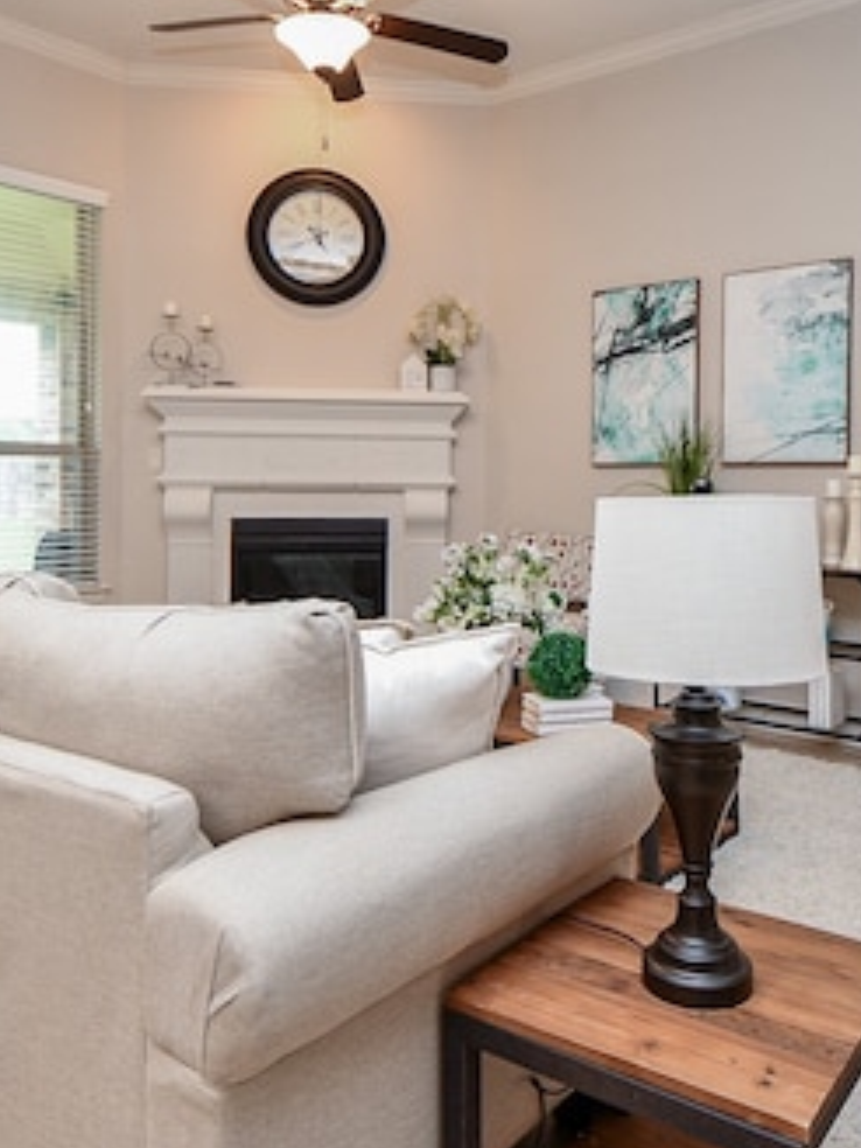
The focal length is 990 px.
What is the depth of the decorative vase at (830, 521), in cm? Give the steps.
Endpoints: (831, 477), (831, 567)
Actual size: about 37.1 cm
Apparent size = 567 - 477 = 90 px
Depth = focal length * actual size / apparent size = 990 * 37.1 / 90 = 408.1 cm
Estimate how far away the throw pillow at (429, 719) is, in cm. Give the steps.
Endpoints: (372, 630), (372, 790)
Actual size: about 24.4 cm
Apparent size = 790 - 630 = 160 px
Depth = focal length * actual size / apparent size = 990 * 24.4 / 160 = 151.0 cm
